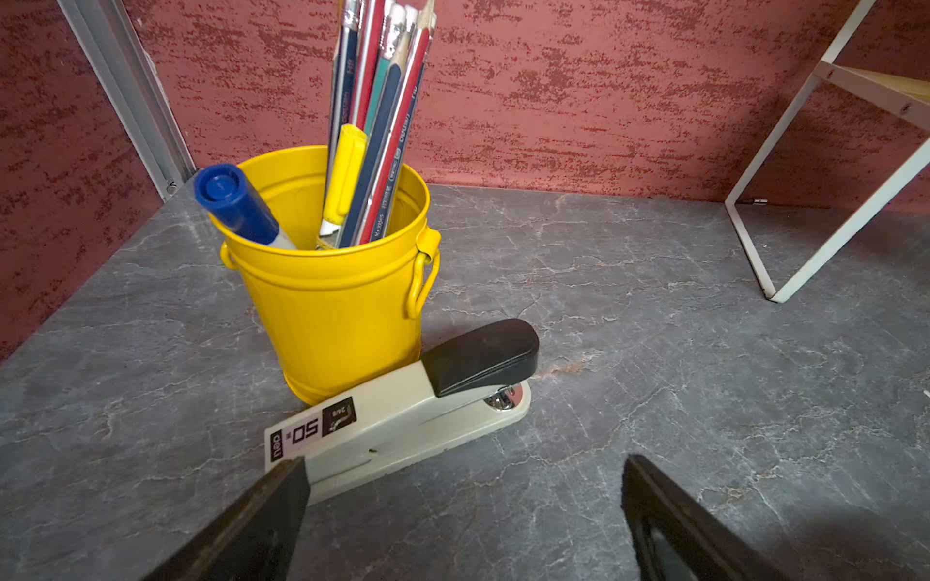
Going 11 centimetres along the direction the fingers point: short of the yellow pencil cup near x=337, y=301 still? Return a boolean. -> false
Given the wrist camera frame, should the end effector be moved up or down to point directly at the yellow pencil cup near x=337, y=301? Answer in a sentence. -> I'd say up.
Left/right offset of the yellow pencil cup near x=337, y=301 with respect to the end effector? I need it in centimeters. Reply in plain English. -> 5.4 centimetres left to line up with the yellow pencil cup near x=337, y=301.
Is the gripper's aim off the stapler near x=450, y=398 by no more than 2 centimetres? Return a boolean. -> false
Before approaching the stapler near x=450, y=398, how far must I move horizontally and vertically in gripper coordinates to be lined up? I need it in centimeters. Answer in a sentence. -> The alignment correction needed for the stapler near x=450, y=398 in the tool frame is 0.5 centimetres left and 3.2 centimetres down.
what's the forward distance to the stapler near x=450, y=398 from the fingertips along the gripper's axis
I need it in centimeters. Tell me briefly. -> Roughly 6.0 centimetres.
